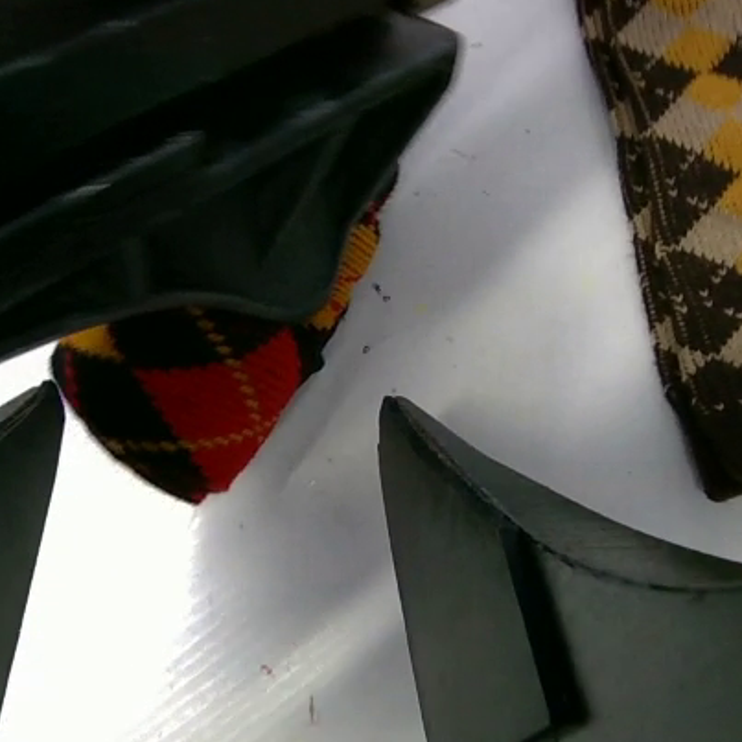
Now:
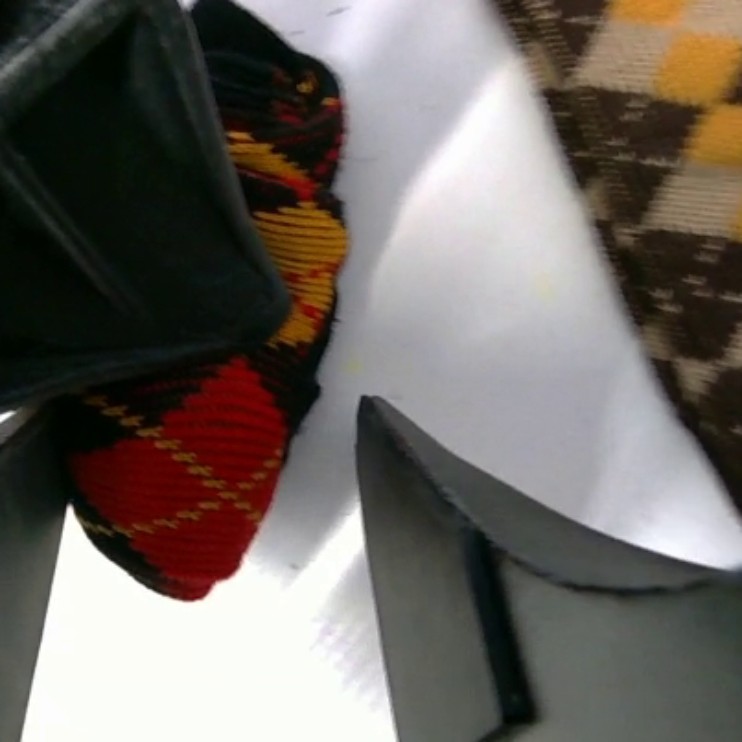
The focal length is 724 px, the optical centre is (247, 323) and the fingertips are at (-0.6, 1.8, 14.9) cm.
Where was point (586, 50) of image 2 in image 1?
[659, 113]
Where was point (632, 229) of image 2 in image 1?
[665, 246]
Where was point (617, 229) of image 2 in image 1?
[655, 244]
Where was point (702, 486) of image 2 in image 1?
[670, 442]
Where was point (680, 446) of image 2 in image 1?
[660, 411]
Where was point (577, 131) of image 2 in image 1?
[640, 170]
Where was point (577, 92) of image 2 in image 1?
[648, 140]
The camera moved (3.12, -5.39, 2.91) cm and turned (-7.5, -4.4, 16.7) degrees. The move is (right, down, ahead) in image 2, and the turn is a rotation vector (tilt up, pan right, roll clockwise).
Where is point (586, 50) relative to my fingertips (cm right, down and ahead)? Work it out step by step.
Match in image 1: (659, 113)
Lens distortion: small
Corrected for the turn = (659, 113) rotated by (7.5, 4.4, -16.7) degrees = (661, -139)
Shift in y = -139 - 50 = -189 px
Pixels from centre = -139 - 323 = -462 px
Depth = (focal length * move down - pixels from centre * move ahead) / shift = (724 * (-5.39) - (-462) * 2.91) / (-189) = (-3902.36 - (-1344.42)) / (-189) = -2557.94 / (-189) = 13.5 cm
Right of the camera = (x - centre x) * depth / focal length = (586 - 247) * 13.5 / 724 = 6.3 cm
Down from the camera = (y - centre y) * depth / focal length = (50 - 323) * 13.5 / 724 = -5.1 cm
Offset = (right, down, depth) - fingertips = (6.3, -5.1, 13.5) - (-0.6, 1.8, 14.9) = (6.9, -6.9, -1.4) cm
Between the fingers? no
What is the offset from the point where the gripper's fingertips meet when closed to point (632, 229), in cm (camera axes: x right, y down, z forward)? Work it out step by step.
Match in image 1: (665, 246)
Lens distortion: small
Corrected for the turn = (665, 246) rotated by (7.5, 4.4, -16.7) degrees = (700, 6)
Shift in y = 6 - 229 = -223 px
Pixels from centre = 6 - 323 = -317 px
Depth = (focal length * move down - pixels from centre * move ahead) / shift = (724 * (-5.39) - (-317) * 2.91) / (-223) = (-3902.36 - (-922.47)) / (-223) = -2979.89 / (-223) = 13.4 cm
Right of the camera = (x - centre x) * depth / focal length = (632 - 247) * 13.4 / 724 = 7.1 cm
Down from the camera = (y - centre y) * depth / focal length = (229 - 323) * 13.4 / 724 = -1.7 cm
Offset = (right, down, depth) - fingertips = (7.1, -1.7, 13.4) - (-0.6, 1.8, 14.9) = (7.7, -3.5, -1.5) cm
Between the fingers? no
